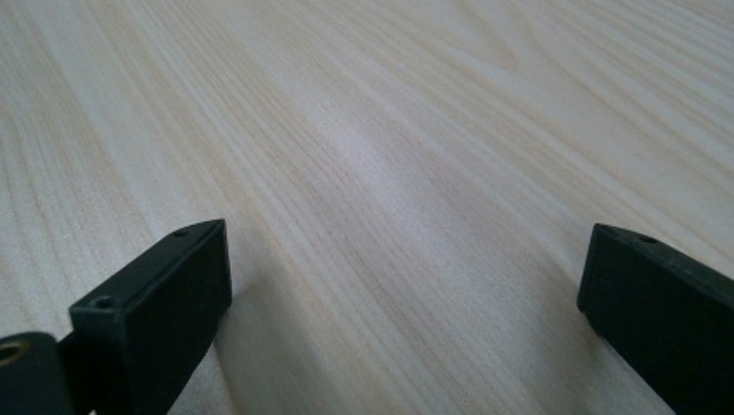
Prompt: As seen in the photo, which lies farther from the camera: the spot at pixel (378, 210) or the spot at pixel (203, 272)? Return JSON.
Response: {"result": "spot at pixel (378, 210)"}

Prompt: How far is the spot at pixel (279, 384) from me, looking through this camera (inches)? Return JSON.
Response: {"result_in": 3.5}

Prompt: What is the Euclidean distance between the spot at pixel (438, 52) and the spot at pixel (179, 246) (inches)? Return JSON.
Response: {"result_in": 4.5}

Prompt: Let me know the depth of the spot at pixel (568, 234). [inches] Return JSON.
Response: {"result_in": 4.2}

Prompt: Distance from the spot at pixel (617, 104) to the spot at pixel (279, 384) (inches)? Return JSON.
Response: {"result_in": 5.4}

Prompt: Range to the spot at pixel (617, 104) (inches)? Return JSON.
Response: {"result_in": 5.1}

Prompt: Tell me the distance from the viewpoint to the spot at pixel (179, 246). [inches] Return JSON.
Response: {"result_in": 2.7}

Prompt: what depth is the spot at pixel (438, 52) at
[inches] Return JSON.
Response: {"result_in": 5.5}

